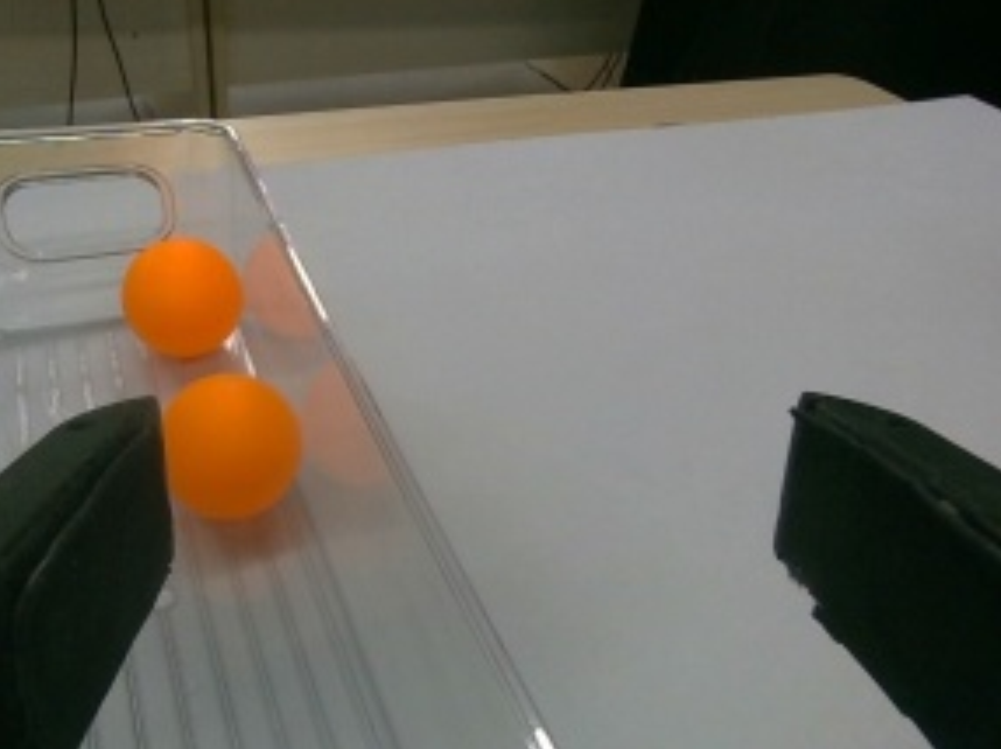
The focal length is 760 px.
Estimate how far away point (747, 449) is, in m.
0.27
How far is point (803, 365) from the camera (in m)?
0.31
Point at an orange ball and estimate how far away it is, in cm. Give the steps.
Pixel: (180, 285)
Endpoints: (140, 254), (225, 338)
Apparent span = √((225 − 140)² + (338 − 254)²) = 120 px
True span ≈ 3.8 cm
Depth = focal length × true span / apparent span = 760 × 3.8 / 120 = 24.1 cm
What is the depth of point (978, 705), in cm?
6.6
